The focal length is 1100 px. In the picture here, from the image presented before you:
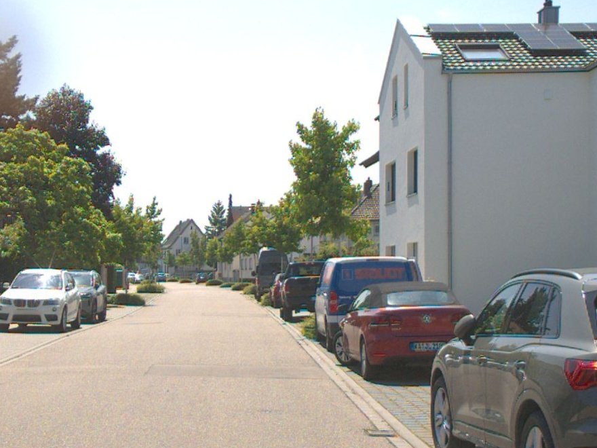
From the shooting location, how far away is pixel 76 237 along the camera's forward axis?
49306 millimetres

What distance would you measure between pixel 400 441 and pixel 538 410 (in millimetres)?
3762

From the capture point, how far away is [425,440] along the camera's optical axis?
35.9ft

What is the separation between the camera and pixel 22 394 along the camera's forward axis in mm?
14752

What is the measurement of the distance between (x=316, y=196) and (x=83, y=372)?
11230 millimetres

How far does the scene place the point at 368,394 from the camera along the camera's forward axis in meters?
15.0

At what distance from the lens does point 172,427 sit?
11.4 meters

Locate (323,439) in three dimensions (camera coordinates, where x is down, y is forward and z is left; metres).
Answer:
(2.06, 10.96, -0.25)

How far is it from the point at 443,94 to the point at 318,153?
21.9 ft

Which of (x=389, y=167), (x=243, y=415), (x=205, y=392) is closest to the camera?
(x=243, y=415)

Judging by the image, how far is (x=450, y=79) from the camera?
33.9 metres

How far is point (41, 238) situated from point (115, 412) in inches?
1471

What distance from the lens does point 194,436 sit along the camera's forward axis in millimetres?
10884

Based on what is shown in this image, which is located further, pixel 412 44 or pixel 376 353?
pixel 412 44

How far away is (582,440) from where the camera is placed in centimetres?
656

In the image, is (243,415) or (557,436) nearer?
(557,436)

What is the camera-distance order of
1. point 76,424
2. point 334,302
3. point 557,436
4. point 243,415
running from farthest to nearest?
point 334,302 → point 243,415 → point 76,424 → point 557,436

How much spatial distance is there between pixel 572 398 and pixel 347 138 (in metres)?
22.4

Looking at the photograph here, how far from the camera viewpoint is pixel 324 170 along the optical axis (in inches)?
1126

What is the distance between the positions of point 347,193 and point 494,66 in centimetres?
900

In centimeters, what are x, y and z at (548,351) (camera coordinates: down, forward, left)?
(76, 702, -156)

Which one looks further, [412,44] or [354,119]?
[412,44]

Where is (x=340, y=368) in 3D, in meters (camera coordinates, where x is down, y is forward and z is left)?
(2.35, 18.81, -0.72)
